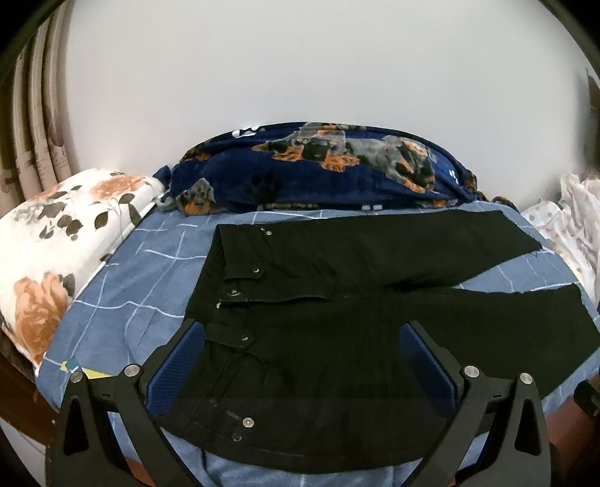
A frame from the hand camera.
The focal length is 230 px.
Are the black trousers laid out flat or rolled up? Laid out flat
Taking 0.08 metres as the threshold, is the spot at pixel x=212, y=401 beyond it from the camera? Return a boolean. True
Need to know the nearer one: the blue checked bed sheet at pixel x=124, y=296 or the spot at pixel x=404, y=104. The blue checked bed sheet at pixel x=124, y=296.
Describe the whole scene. A pair of black trousers lies across a bed covered with a blue sheet with white lines. Behind it is a bunched-up navy blanket with a grey and orange print, with a floral pillow to the left and some whitish fabric to the right. A plain pale wall is at the back, a curtain hangs at the upper left, and two black gripper fingers with blue pads reach in from the bottom.
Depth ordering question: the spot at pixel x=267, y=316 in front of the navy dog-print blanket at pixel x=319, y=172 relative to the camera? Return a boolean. True
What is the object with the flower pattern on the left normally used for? It is a pillow, used to rest your head on when lying down.
